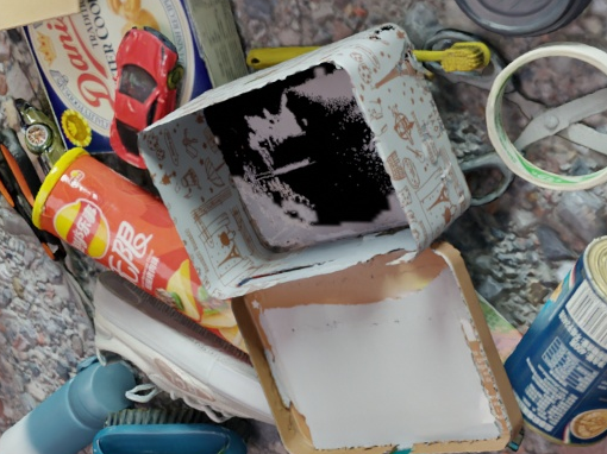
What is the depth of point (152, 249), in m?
0.80
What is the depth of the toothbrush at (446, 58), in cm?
69.2
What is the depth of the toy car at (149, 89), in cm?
77.5
